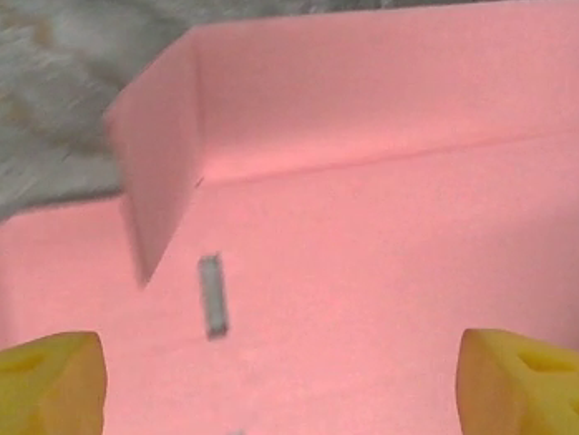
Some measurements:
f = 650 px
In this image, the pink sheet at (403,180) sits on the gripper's right.
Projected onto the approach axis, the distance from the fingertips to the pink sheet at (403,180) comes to 8.2cm.
